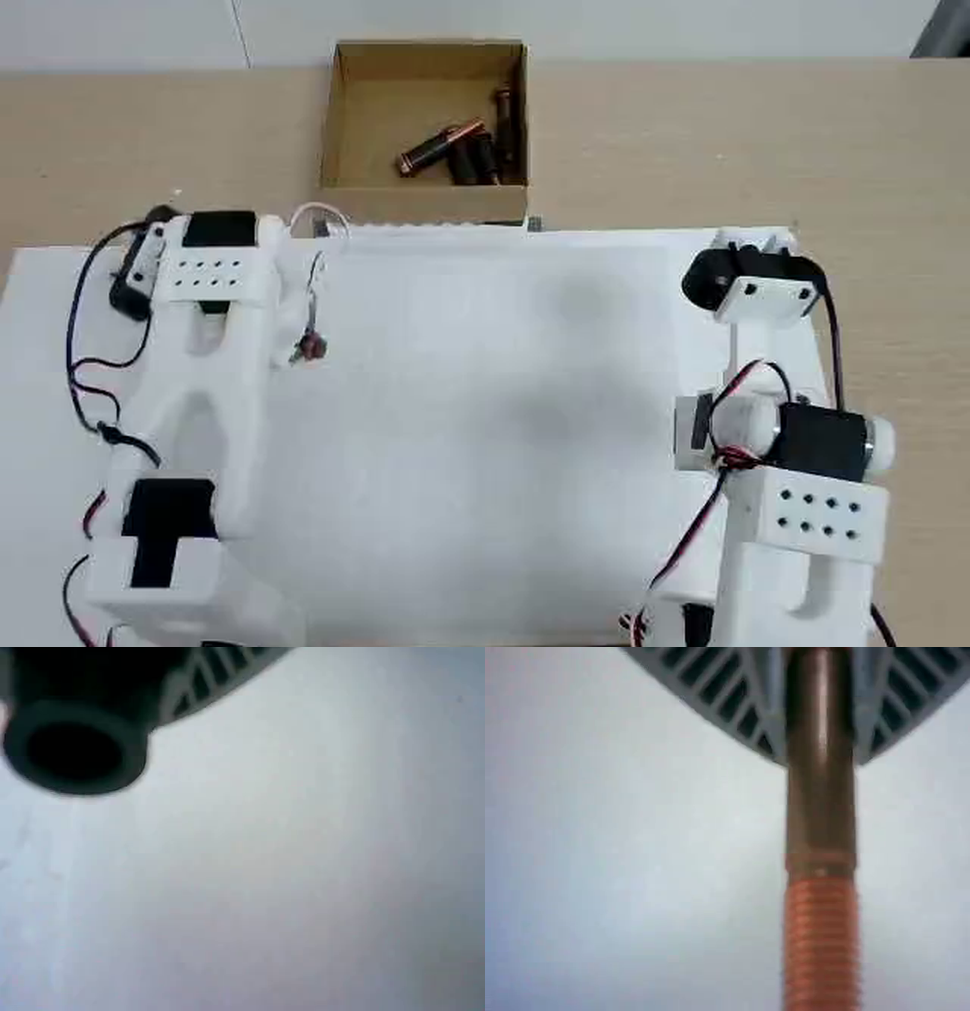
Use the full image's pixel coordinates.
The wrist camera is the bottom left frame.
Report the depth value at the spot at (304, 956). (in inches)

8.8 inches.

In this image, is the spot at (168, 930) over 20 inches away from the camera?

No.

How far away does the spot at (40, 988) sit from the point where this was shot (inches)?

8.8 inches.

